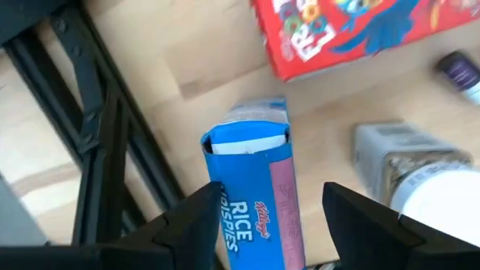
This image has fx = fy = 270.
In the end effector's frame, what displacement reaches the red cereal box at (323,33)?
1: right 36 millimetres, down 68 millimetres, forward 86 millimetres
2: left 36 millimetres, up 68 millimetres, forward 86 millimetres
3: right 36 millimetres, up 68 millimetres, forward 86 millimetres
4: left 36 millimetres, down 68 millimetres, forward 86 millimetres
3: right 36 millimetres, up 68 millimetres, forward 86 millimetres

